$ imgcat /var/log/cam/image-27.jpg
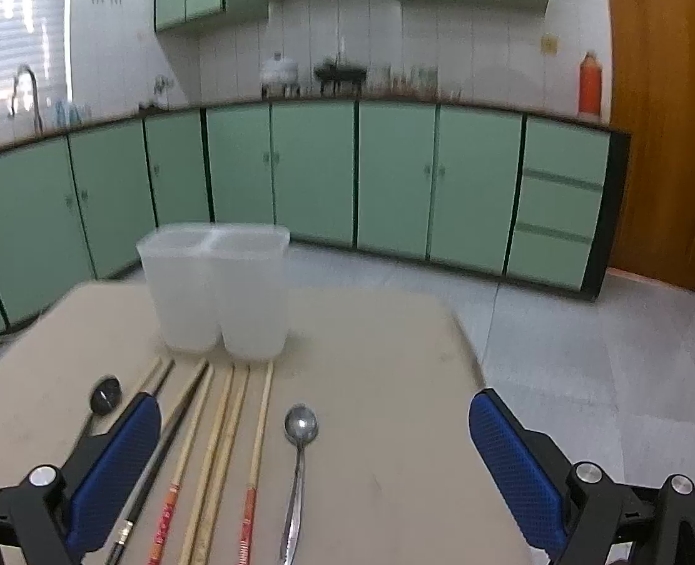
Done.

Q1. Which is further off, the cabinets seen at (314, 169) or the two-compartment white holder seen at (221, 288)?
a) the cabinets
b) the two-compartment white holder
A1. a) the cabinets

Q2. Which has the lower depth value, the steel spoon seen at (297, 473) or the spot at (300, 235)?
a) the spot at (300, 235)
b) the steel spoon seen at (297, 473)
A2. b) the steel spoon seen at (297, 473)

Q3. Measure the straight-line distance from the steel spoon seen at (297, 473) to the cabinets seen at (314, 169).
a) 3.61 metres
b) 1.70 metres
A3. b) 1.70 metres

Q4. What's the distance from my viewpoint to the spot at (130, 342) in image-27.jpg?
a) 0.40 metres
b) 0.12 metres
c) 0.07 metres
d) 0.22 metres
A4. a) 0.40 metres

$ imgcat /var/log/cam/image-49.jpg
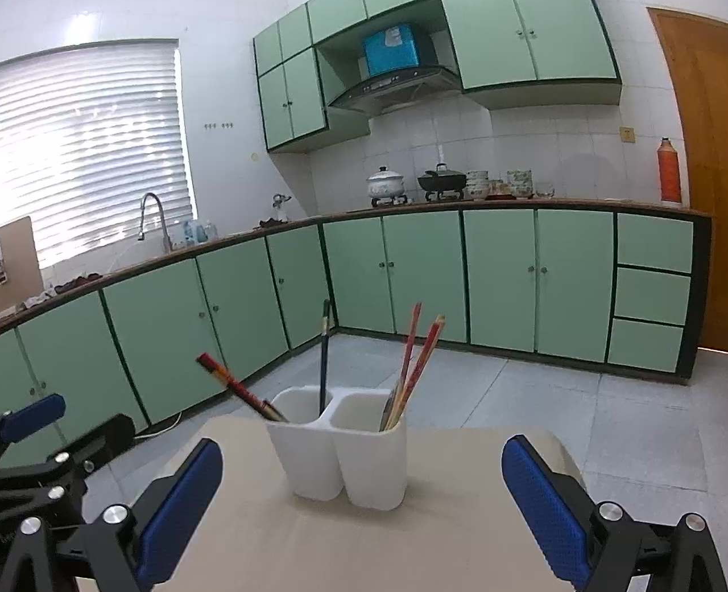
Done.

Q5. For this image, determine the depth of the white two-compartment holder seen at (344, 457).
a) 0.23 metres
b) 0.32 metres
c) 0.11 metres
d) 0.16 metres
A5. b) 0.32 metres

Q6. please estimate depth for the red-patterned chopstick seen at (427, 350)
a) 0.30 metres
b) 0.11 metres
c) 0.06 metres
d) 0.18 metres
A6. a) 0.30 metres

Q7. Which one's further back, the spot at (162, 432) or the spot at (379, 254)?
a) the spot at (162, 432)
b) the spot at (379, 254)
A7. b) the spot at (379, 254)

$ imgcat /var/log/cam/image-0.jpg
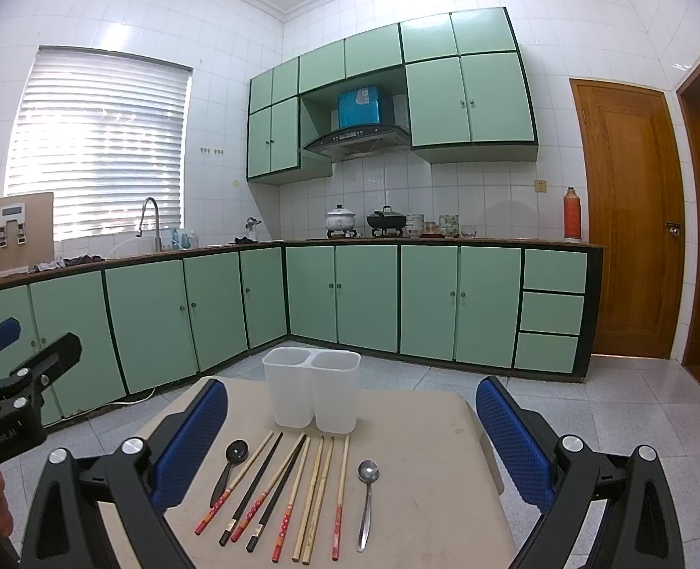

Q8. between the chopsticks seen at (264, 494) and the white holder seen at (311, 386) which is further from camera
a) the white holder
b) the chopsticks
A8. a) the white holder

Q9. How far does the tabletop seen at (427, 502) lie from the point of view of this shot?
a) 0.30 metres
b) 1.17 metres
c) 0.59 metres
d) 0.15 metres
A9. a) 0.30 metres

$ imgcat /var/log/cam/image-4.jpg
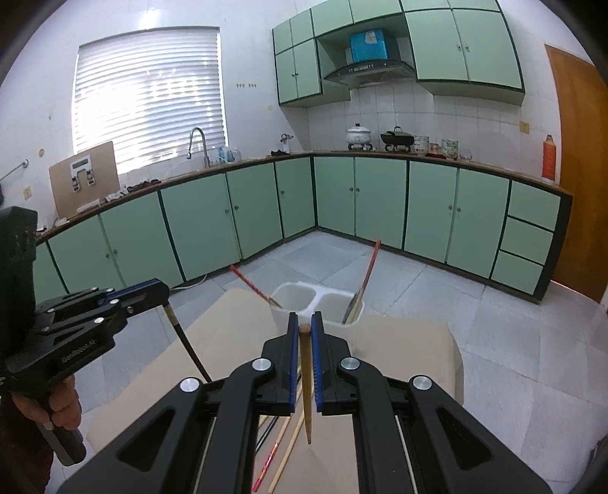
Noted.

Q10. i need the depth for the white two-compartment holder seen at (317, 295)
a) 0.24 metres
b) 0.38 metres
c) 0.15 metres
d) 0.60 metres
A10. b) 0.38 metres

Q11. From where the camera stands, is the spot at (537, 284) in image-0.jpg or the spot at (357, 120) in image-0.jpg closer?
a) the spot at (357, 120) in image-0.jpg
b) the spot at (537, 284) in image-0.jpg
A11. b) the spot at (537, 284) in image-0.jpg

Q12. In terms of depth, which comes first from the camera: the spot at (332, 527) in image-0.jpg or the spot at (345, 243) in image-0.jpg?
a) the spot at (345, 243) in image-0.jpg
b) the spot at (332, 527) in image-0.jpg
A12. b) the spot at (332, 527) in image-0.jpg

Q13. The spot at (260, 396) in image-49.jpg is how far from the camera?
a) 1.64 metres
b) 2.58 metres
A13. a) 1.64 metres

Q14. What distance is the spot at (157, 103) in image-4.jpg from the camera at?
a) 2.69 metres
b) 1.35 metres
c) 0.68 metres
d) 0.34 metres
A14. b) 1.35 metres

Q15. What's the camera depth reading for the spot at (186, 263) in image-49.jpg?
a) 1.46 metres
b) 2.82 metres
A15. a) 1.46 metres

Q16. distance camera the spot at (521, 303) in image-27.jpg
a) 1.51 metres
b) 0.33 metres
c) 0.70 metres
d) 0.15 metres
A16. a) 1.51 metres

